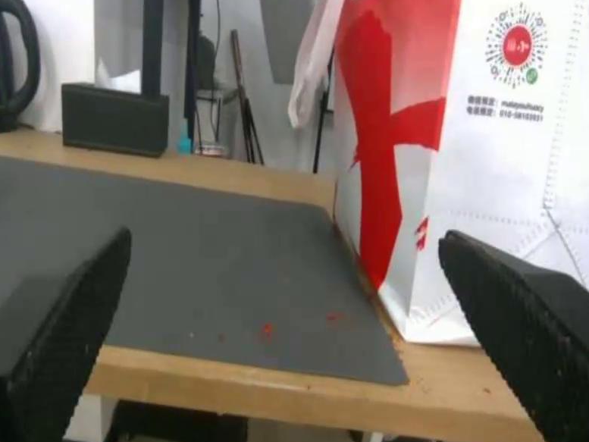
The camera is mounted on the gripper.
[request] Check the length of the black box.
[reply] 214 mm
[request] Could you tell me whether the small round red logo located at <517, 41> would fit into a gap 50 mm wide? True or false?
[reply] True
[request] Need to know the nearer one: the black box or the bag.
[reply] The bag
